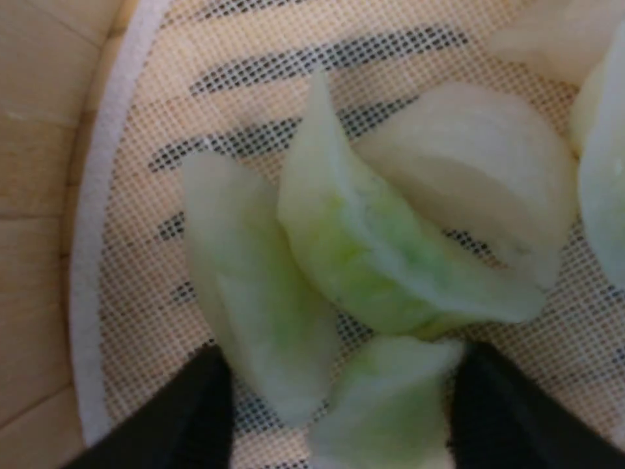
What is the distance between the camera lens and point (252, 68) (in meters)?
0.117

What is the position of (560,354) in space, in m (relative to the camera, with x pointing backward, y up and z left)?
(-0.112, -0.023, -0.048)

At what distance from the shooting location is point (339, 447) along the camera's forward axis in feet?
0.364

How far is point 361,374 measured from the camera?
10.6 centimetres

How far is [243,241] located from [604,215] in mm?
61

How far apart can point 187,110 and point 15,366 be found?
0.057 m

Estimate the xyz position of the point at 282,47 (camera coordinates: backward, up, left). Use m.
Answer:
(-0.116, 0.037, 0.006)

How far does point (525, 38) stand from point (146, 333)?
0.306ft

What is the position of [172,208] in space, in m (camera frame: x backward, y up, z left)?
(-0.121, 0.005, 0.029)

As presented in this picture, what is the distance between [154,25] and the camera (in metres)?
0.116

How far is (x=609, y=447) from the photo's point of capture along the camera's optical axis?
0.077 m

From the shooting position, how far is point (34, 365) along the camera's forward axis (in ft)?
0.372

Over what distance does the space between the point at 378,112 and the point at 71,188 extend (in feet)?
0.208

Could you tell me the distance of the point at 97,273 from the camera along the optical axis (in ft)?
0.399

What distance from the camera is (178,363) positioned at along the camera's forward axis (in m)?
0.123

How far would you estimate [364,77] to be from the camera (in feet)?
0.380

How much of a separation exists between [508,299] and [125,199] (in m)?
0.077

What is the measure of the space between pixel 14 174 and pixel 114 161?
0.020 meters
